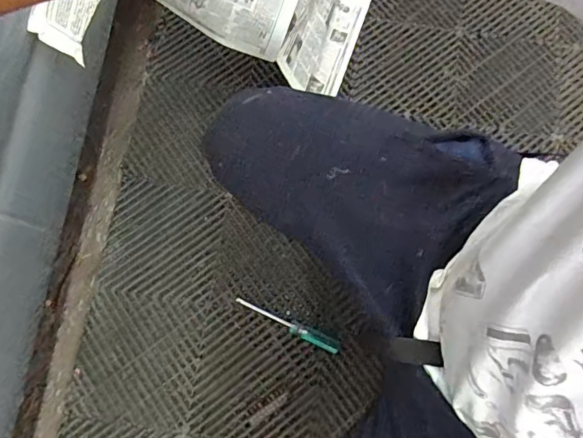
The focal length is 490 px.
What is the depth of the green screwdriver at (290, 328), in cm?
82.9
